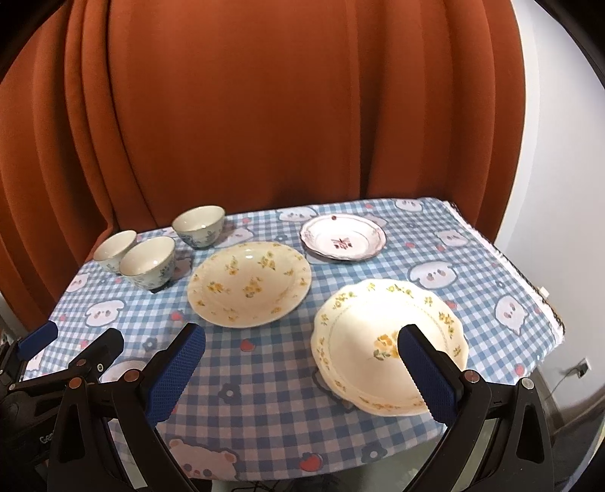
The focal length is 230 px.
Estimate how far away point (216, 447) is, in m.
0.185
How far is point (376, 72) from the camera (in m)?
0.428
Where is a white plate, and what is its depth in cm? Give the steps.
Position in the image: (339, 236)
Edge pixels: (300, 234), (386, 240)
Apparent span = sqrt((386 - 300)**2 + (240 - 234)**2) = 86 px
Physical span ~ 17.5 cm
Distance = focal length * physical span / apparent span = 230 * 17.5 / 86 = 46.8 cm
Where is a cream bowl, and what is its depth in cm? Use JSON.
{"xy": [152, 258], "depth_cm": 40.9}
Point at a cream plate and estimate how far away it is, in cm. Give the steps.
Position in the image: (250, 284)
Edge pixels: (188, 300), (310, 268)
Apparent span = sqrt((310 - 188)**2 + (300 - 268)**2) = 126 px
Physical span ~ 20.2 cm
Distance = focal length * physical span / apparent span = 230 * 20.2 / 126 = 36.9 cm
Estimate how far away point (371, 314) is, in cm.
32.4
